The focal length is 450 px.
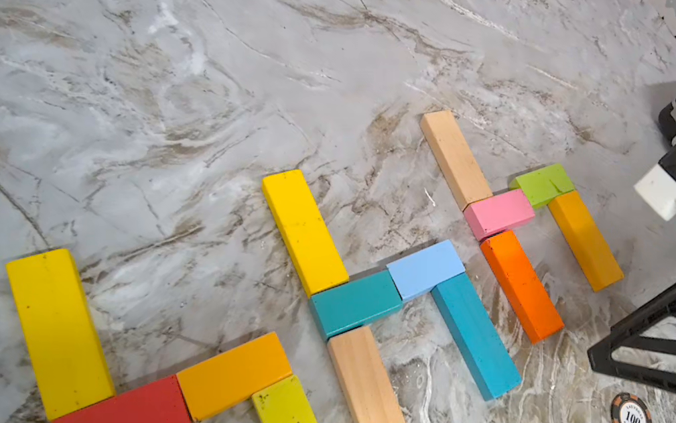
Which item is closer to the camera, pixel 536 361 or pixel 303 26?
pixel 536 361

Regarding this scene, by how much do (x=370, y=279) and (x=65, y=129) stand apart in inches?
8.92

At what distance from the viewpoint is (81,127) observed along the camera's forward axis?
36.2 cm

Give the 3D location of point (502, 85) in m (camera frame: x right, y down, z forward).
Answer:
(0.177, -0.125, 0.474)

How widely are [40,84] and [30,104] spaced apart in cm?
1.7

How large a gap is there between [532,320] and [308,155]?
0.721ft

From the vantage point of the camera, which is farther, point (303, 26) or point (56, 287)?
point (303, 26)

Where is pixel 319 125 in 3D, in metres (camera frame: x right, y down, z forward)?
(-0.011, -0.066, 0.402)

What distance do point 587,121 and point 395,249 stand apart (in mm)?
288

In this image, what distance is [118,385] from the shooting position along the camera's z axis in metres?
0.286

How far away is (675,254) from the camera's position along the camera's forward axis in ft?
1.351

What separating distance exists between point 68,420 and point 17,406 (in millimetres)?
34

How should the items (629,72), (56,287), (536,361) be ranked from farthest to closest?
(629,72), (536,361), (56,287)

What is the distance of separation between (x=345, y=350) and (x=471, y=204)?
16.5cm

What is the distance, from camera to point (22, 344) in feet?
0.953

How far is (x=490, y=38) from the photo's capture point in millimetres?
504

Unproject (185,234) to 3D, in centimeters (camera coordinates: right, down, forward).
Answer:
(-9.9, 1.7, 33.7)

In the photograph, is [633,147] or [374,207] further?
[633,147]

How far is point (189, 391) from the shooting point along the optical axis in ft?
0.904

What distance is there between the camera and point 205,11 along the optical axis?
43.5cm

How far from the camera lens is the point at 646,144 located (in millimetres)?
479

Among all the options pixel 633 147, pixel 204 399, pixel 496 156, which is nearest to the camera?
pixel 204 399

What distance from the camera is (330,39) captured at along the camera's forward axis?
1.478ft
